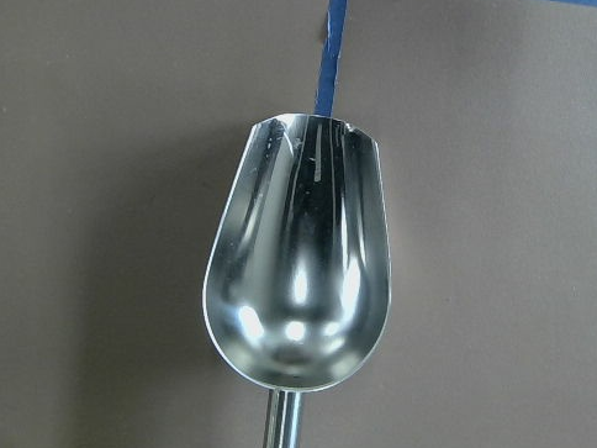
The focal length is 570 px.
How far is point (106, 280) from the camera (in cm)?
33.5
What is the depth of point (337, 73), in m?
0.332
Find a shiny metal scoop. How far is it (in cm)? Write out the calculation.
Pixel: (299, 270)
Edges: (297, 114), (297, 390)
Size in pixels = 390 - 114 = 276 px
Actual size: about 14.8 cm
Distance = focal length * actual size / size in pixels = 570 * 14.8 / 276 = 30.6 cm
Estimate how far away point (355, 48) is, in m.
0.331
